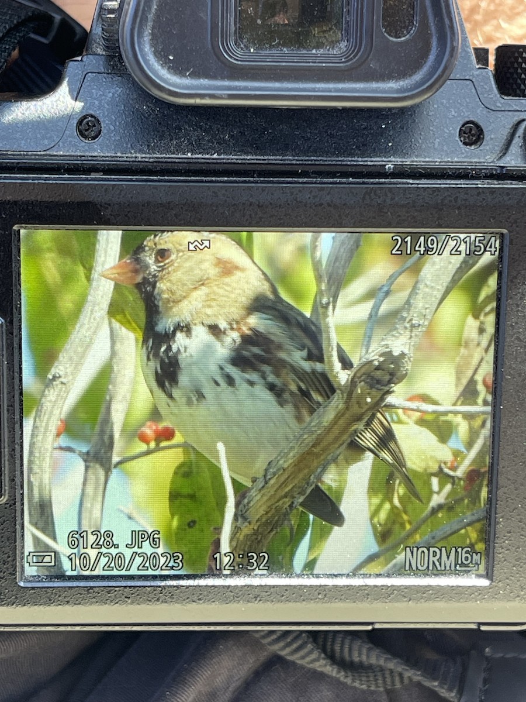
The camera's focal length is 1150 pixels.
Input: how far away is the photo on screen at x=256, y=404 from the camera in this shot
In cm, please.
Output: 14.8 cm
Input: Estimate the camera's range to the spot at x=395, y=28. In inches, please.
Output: 5.4 in
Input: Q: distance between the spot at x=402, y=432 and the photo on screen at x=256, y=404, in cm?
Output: 2.0 cm
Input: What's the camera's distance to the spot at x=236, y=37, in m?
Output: 0.137 m
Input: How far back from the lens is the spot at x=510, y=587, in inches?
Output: 6.0 in
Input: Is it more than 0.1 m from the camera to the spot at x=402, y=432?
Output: Yep
